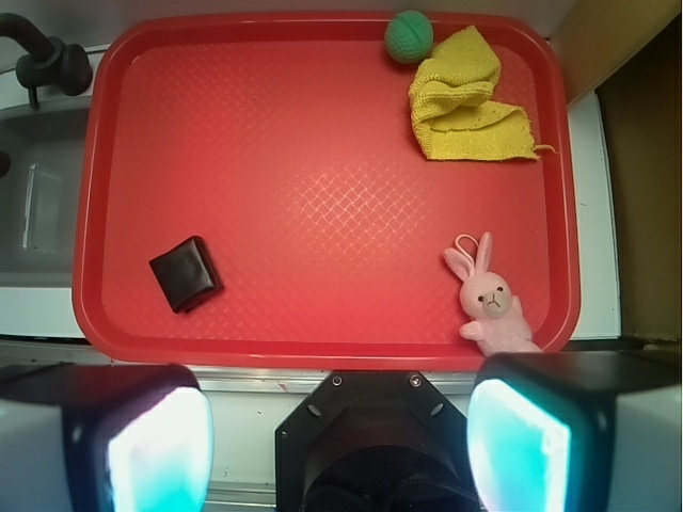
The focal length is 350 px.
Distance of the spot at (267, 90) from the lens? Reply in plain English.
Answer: 311 mm from the camera.
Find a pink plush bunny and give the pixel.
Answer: (491, 300)
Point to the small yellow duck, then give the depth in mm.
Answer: I can't tell, because I don't see any small yellow duck.
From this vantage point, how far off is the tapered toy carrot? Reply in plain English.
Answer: I'd need a view that shows the tapered toy carrot, and this one doesn't.
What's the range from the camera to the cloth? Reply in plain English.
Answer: Its depth is about 278 mm.
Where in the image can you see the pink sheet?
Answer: I'd need a view that shows the pink sheet, and this one doesn't.
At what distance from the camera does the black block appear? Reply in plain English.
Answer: It's 280 mm away.
